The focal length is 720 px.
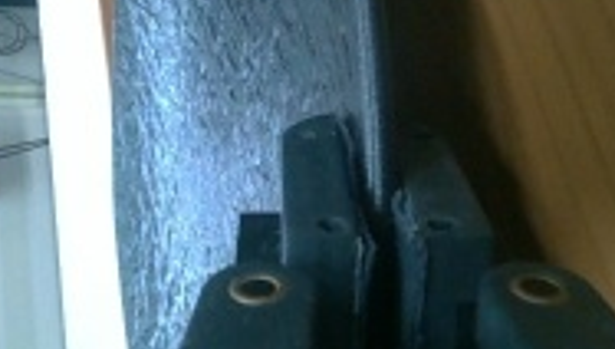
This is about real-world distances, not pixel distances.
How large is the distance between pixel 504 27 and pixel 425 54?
13mm

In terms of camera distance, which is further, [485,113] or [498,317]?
[485,113]

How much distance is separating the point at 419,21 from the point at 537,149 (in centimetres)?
3.0

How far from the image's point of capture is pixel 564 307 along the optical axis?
2.73 inches

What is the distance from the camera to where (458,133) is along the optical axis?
4.30 inches

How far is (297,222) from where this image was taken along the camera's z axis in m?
0.081

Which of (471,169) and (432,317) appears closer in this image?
(432,317)

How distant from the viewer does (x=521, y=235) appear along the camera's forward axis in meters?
0.110

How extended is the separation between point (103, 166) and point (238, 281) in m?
0.325

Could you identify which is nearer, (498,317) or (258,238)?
(498,317)

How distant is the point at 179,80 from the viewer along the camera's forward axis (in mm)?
232

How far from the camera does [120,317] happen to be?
0.359 meters

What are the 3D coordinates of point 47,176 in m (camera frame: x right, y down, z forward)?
(-0.586, 0.003, 1.589)

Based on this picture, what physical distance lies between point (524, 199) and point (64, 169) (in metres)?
0.424

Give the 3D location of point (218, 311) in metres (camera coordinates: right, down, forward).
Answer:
(-0.009, 0.013, 0.069)

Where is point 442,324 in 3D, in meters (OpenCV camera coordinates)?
(0.014, 0.016, 0.078)

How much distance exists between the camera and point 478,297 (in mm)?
74

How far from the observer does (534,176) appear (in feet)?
0.367

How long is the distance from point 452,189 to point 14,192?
1.598m

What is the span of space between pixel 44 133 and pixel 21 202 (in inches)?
6.89

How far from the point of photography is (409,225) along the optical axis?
79mm
